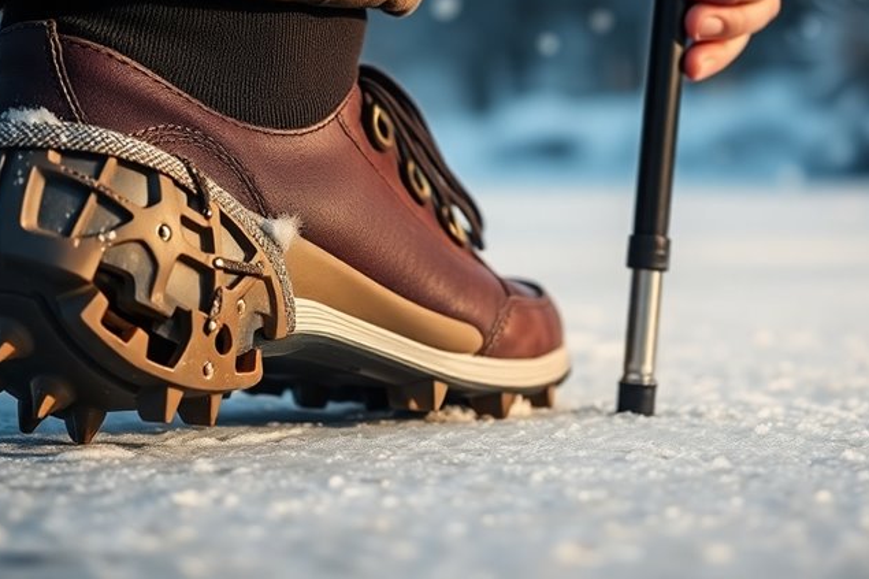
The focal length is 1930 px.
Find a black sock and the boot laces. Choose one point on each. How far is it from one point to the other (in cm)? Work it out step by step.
Black sock: pixel (215, 44), depth: about 78.8 cm
Boot laces: pixel (423, 152), depth: about 91.2 cm
Gap across the image: about 9.2 cm
Depth gap = 91.2 - 78.8 = 12.4 cm
Total distance = sqrt(gap across the image^2 + depth gap^2) = sqrt(9.2^2 + 12.4^2) = 15.4 cm
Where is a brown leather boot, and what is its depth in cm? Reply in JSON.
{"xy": [214, 253], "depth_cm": 73.8}
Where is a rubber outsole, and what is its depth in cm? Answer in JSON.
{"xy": [152, 304], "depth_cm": 71.2}
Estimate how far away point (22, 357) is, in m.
0.712
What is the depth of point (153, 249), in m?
0.714
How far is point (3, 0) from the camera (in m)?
0.788
